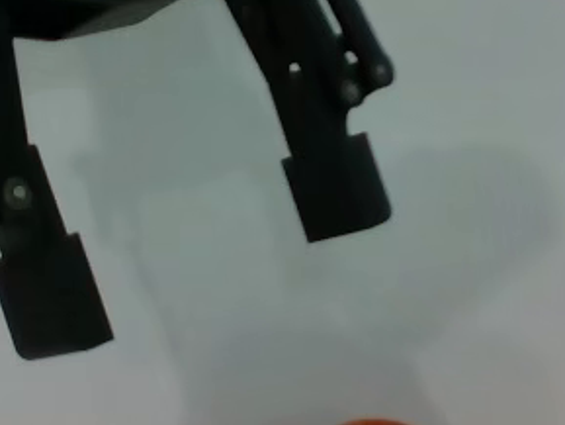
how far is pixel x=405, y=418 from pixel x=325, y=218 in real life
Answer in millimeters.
163

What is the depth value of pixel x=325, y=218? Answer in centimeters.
23.1

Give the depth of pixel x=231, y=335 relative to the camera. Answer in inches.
15.5

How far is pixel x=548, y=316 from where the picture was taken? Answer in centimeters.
41.5

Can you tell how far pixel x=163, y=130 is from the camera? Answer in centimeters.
45.7

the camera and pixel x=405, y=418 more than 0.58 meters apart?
No

